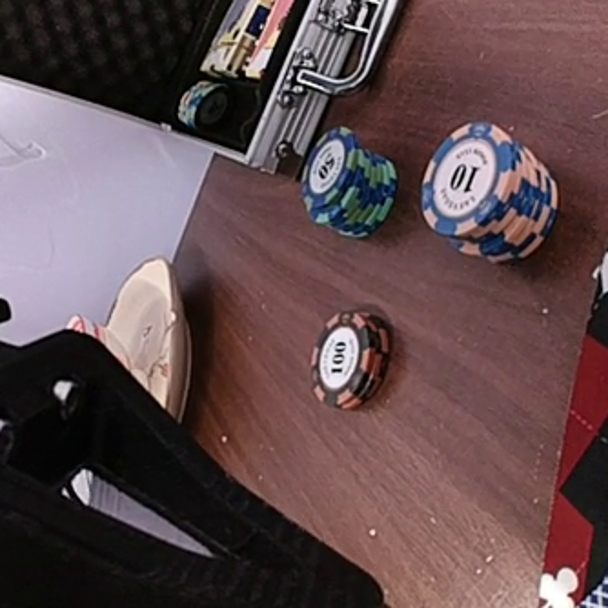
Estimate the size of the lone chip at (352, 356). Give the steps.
Real size ~ 4.0 cm
Opposite edges: (352, 312), (352, 408)
Size in the image = 408 - 312 = 96 px
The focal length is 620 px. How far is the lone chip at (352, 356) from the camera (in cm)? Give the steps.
Depth = focal length * real size / size in the image = 620 * 4.0 / 96 = 25.8 cm
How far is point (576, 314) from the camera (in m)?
0.169
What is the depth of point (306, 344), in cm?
30.0
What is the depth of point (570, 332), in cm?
17.0
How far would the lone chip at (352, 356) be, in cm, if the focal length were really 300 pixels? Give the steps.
Depth = focal length * real size / size in the image = 300 * 4.0 / 96 = 12.5 cm
